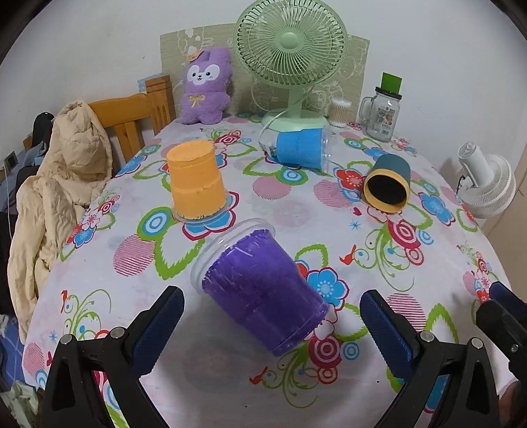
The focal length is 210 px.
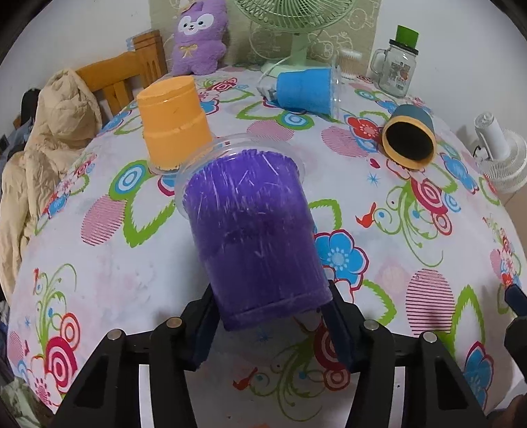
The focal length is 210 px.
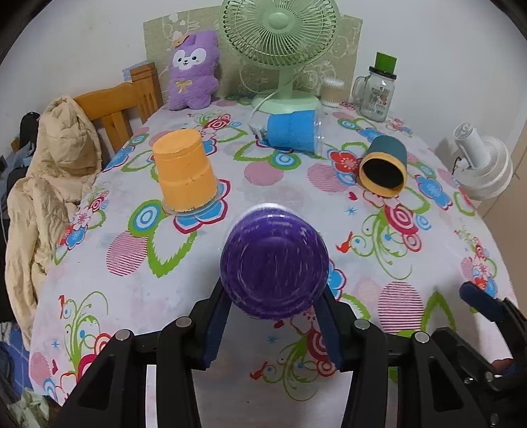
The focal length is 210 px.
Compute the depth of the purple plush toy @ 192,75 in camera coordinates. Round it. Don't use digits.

Forty-one centimetres

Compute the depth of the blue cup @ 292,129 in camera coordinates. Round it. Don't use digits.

Twenty-nine centimetres

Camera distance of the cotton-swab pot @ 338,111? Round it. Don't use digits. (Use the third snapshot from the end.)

Fifty centimetres

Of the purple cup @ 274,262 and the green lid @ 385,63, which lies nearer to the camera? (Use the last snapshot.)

The purple cup

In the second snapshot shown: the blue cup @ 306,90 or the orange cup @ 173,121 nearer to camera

The orange cup

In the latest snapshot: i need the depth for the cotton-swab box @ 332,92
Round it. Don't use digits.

Forty-seven centimetres

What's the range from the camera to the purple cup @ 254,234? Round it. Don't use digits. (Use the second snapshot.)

Eight centimetres

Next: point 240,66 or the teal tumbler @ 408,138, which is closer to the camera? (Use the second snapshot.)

The teal tumbler @ 408,138

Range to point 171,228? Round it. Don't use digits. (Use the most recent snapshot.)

Twenty-two centimetres

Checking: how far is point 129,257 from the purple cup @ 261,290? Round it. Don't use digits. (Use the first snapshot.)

Seventeen centimetres

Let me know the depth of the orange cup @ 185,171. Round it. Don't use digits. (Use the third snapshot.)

Twenty centimetres

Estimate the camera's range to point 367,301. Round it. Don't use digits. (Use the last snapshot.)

Seventeen centimetres

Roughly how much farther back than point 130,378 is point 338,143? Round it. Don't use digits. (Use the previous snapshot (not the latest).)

Seventeen centimetres

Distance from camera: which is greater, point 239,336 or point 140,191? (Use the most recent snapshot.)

Point 140,191

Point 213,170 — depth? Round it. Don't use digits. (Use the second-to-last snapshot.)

Nine centimetres

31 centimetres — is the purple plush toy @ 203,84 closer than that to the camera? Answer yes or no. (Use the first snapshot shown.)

No

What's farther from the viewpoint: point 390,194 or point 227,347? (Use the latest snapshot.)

Point 390,194

